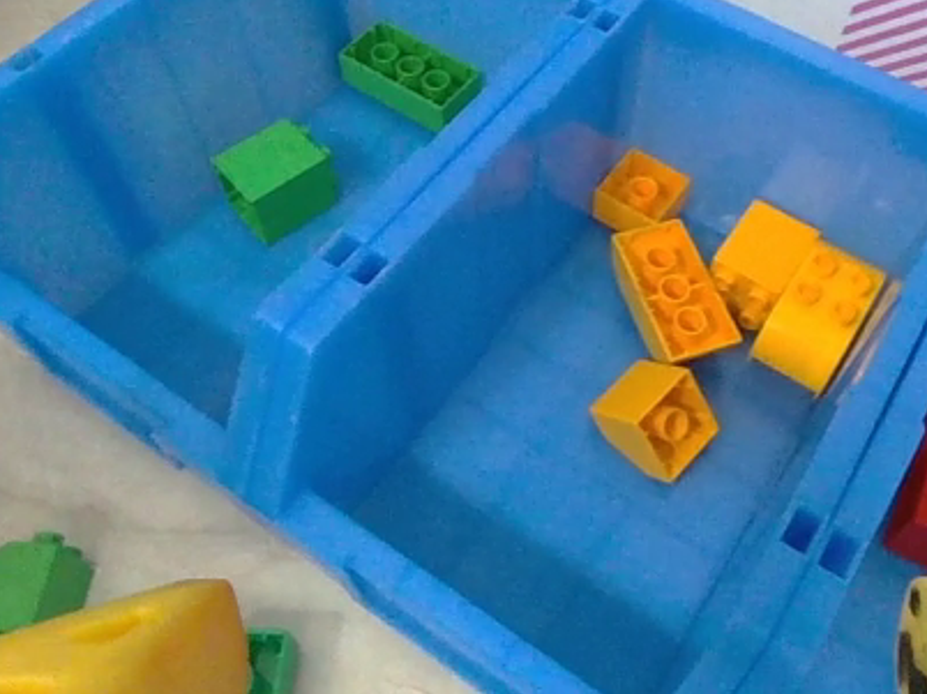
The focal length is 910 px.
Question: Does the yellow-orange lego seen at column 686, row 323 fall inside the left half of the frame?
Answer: No.

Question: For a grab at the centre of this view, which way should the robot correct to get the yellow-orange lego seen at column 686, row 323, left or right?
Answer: Right.

